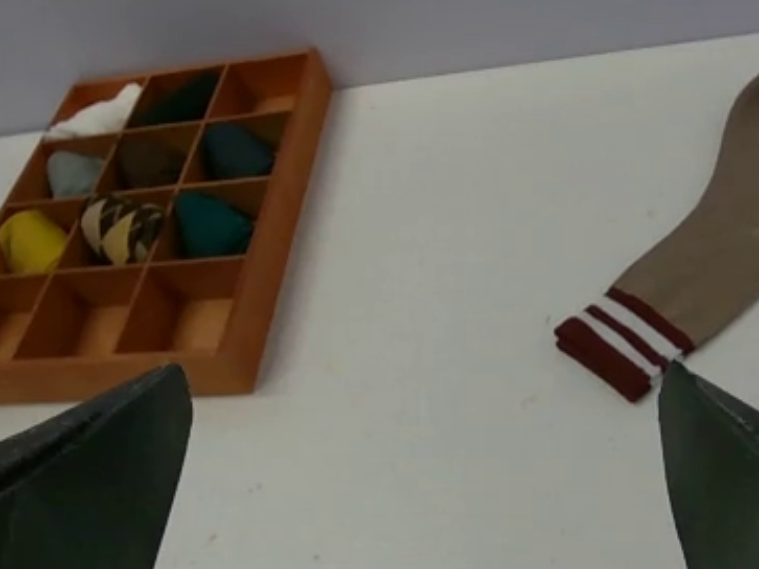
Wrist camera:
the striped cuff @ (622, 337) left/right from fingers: 0.116 m to the right.
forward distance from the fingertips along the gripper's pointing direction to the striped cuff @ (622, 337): 0.240 m.
